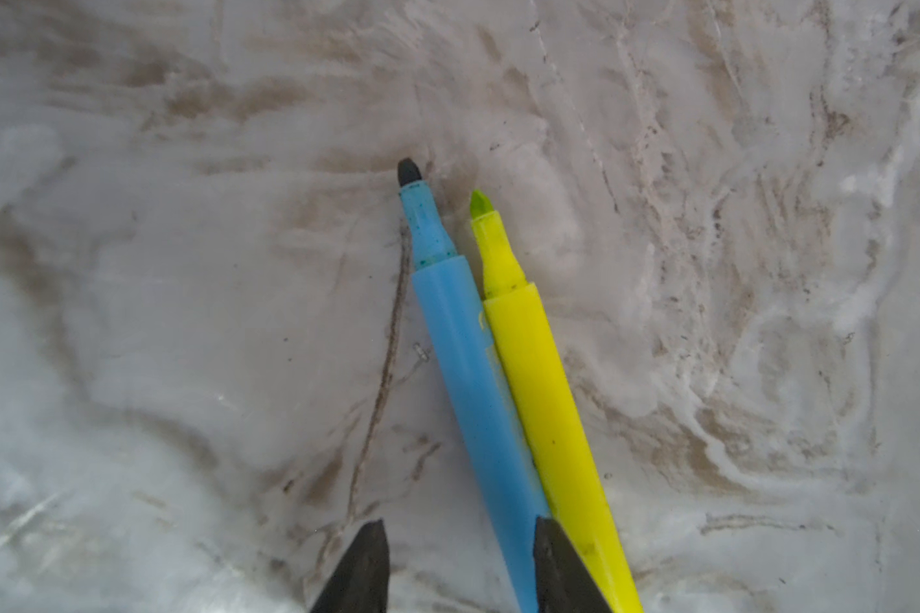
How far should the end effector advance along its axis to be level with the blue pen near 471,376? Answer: 1 in ahead.
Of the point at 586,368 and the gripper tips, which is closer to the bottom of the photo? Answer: The gripper tips are closer to the bottom edge than the point at 586,368.
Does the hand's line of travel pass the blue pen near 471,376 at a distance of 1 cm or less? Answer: No
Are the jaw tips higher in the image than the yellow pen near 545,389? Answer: No.
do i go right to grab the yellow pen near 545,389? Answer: Yes
